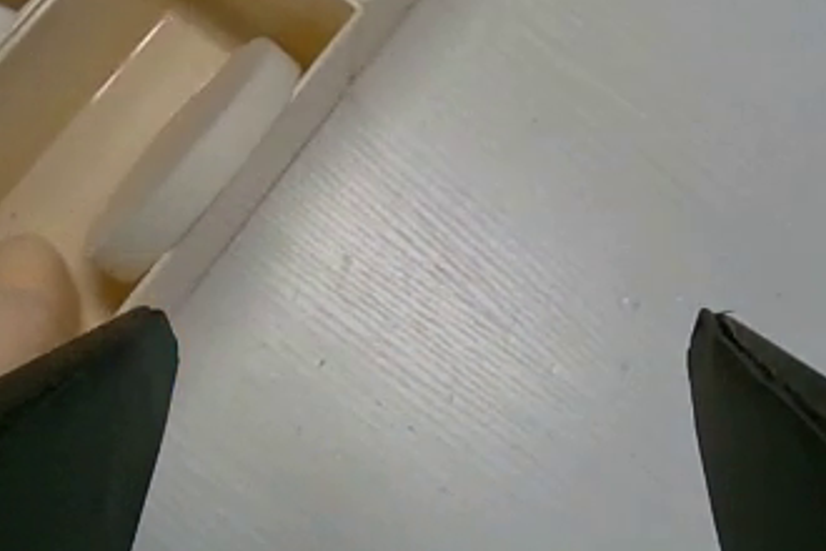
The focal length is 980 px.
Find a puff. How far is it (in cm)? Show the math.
Pixel: (191, 156)
Opposite edges: (99, 270), (282, 54)
Apparent size = √((282 − 99)² + (270 − 54)²) = 283 px
Actual size ≈ 7.9 cm
Distance from the camera = focal length × actual size ÷ apparent size = 980 × 7.9 ÷ 283 = 27.4 cm
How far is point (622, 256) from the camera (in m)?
0.37
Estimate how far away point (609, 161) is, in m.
0.38
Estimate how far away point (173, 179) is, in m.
0.26
